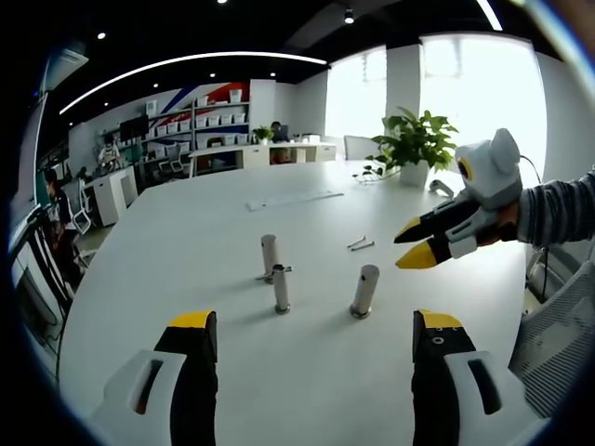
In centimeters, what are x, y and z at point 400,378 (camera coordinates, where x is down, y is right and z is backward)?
(14.5, 8.6, -13.2)

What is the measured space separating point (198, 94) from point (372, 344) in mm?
5936

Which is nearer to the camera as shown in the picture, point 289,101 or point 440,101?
point 440,101

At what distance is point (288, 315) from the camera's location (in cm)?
20.9

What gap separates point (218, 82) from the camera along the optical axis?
12.448 ft

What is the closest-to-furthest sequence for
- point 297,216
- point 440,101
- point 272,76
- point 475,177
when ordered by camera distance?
point 475,177
point 297,216
point 440,101
point 272,76

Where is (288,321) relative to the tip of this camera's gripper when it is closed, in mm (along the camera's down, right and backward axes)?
(46, -27, -87)

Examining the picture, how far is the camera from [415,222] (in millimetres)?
229

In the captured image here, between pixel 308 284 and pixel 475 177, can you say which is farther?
pixel 308 284

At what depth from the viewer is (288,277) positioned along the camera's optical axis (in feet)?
0.881

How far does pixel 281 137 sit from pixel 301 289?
146.62 inches

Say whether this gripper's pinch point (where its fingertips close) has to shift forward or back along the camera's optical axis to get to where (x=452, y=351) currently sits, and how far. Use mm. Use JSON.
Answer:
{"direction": "back", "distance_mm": 63}

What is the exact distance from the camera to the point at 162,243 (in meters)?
0.323

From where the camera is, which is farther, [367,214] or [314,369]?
[367,214]

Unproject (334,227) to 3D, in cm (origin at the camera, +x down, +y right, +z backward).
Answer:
(-0.1, 5.0, -41.0)

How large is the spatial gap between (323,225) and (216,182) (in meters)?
0.573

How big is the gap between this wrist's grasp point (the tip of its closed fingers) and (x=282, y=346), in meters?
0.090

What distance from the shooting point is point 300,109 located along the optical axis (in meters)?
4.781

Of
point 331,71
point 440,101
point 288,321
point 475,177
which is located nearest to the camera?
point 475,177

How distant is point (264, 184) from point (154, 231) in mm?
433

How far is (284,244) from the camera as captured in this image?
0.345 m

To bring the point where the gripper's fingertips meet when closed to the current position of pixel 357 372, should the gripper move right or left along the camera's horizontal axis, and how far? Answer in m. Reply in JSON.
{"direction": "right", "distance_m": 0.041}

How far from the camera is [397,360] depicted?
0.496 ft

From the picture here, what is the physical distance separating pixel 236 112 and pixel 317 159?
291.2 centimetres

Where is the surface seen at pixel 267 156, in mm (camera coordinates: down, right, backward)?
(-1060, -640, -2771)

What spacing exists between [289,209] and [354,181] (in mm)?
396

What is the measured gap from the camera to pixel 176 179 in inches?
142.49
